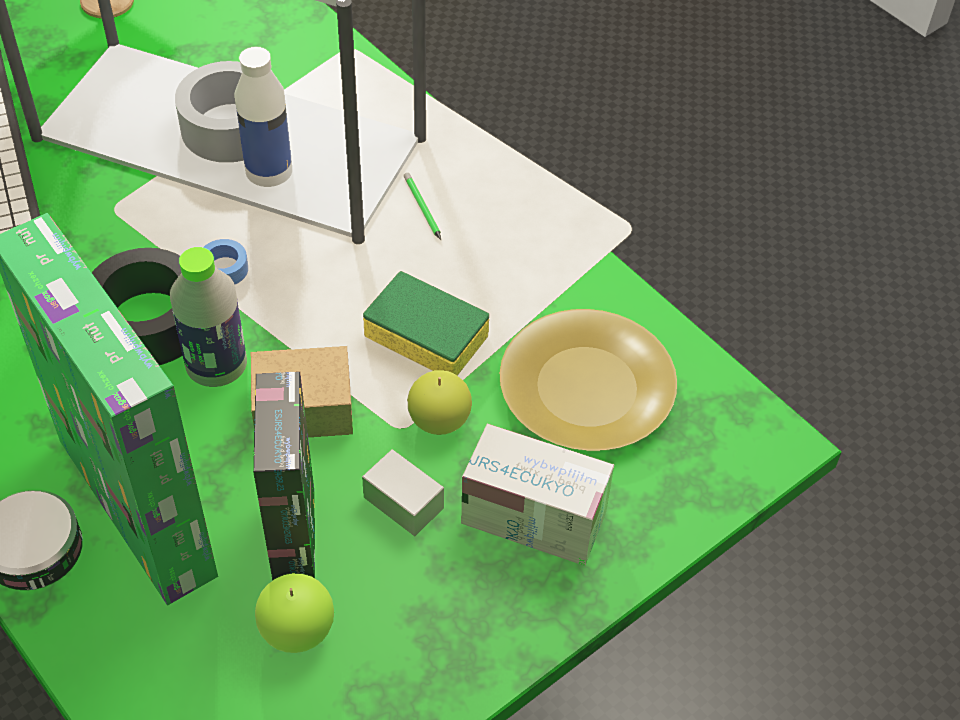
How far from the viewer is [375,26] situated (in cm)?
268.0

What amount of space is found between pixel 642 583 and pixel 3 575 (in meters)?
0.55

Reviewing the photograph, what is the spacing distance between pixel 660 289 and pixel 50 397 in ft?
4.05

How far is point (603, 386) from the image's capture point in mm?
1411

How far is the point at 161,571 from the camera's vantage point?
3.996 feet

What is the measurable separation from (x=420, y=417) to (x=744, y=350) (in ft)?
3.29

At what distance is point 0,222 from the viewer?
4.941 ft

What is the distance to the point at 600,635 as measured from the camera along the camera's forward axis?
1256 mm

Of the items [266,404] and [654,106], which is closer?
[266,404]

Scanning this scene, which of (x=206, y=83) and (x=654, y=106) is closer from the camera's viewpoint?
(x=206, y=83)

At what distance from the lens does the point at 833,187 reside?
2455mm

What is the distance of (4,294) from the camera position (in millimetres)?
1470

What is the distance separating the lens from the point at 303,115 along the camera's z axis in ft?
5.34

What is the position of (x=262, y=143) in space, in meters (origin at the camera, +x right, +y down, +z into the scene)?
(-0.223, -0.222, 1.509)

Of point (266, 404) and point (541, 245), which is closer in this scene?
point (266, 404)

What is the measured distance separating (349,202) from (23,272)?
42.8cm

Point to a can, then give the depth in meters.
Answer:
(37, 539), 1.258 meters

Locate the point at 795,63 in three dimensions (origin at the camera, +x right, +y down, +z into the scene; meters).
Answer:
(0.566, -0.532, 2.644)

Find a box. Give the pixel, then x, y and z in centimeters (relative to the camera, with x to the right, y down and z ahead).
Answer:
(535, 494), at (4.7, 11.4, 124.7)
